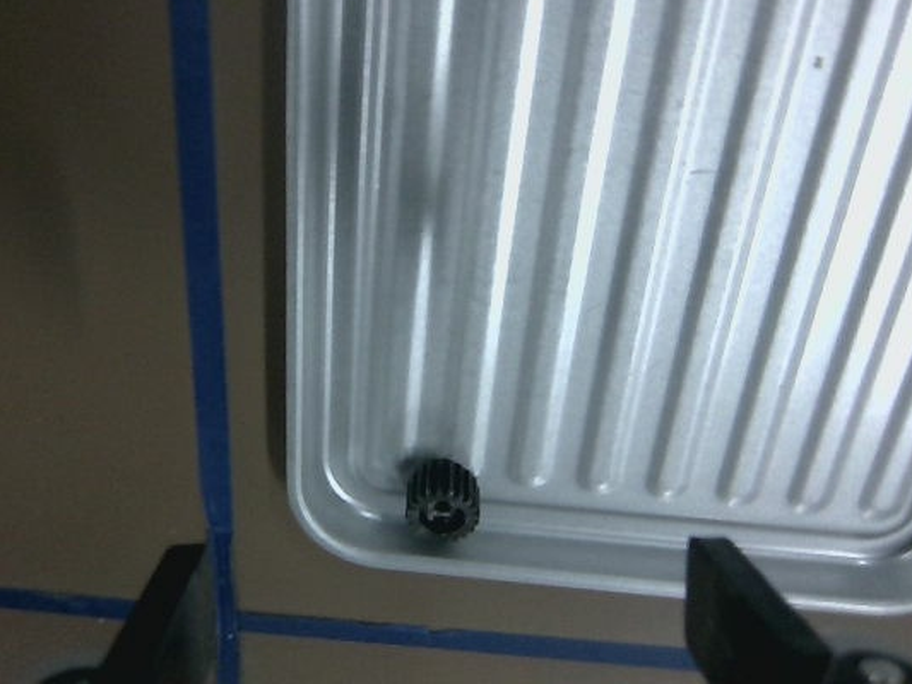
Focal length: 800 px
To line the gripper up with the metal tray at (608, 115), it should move 4.1 cm to the right and 9.2 cm up.
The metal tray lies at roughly 19.0 cm from the camera.
